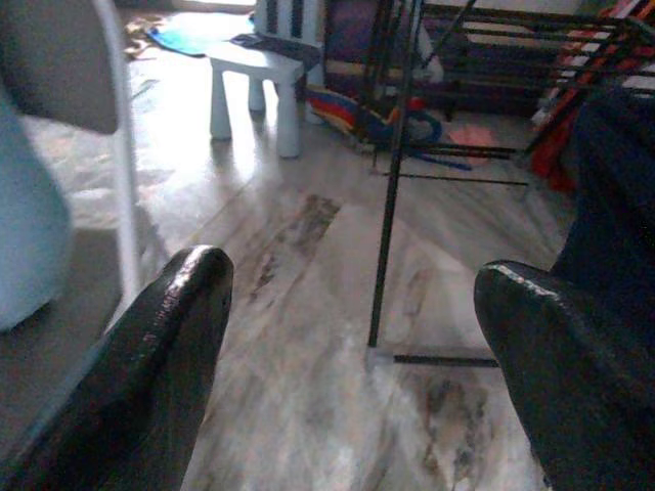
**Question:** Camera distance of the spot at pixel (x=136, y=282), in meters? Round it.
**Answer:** 0.41 m

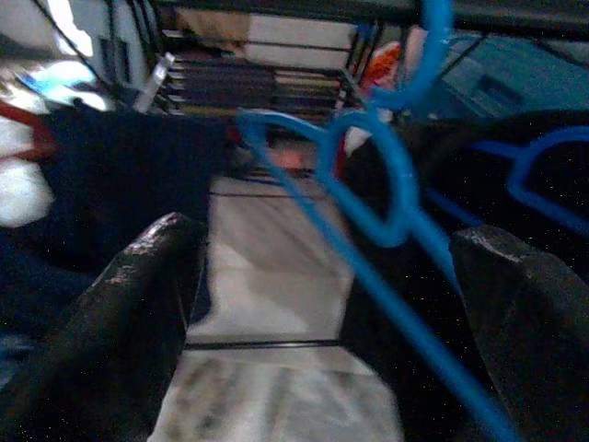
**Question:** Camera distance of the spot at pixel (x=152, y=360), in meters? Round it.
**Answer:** 0.07 m

